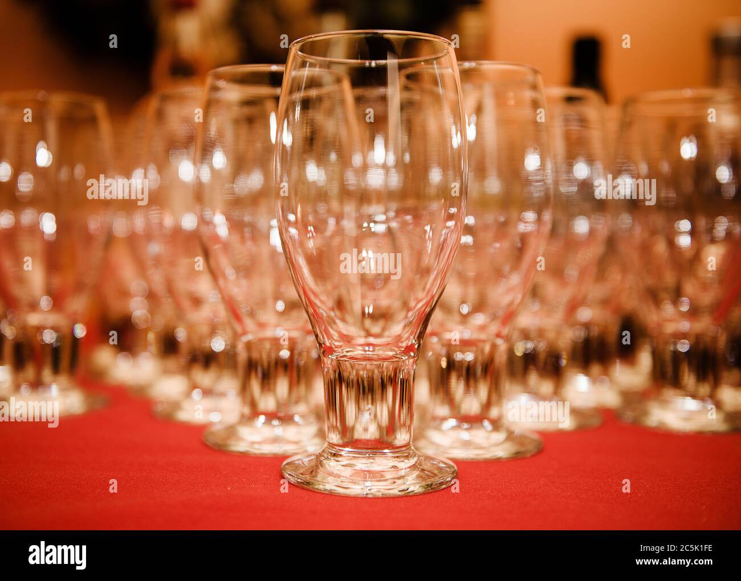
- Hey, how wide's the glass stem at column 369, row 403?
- Measured across, the glass stem at column 369, row 403 comes to 3.4 centimetres.
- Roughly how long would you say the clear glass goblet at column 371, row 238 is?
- Based on the photo, the length of the clear glass goblet at column 371, row 238 is estimated at 17.2 centimetres.
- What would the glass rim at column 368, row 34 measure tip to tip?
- The real-world length of the glass rim at column 368, row 34 comes to approximately 6.2 centimetres.
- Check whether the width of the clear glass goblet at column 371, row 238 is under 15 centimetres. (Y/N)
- Y
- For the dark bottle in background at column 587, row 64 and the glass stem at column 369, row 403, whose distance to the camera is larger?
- Comparing the glass stem at column 369, row 403 and the dark bottle in background at column 587, row 64, the more distant object is the dark bottle in background.
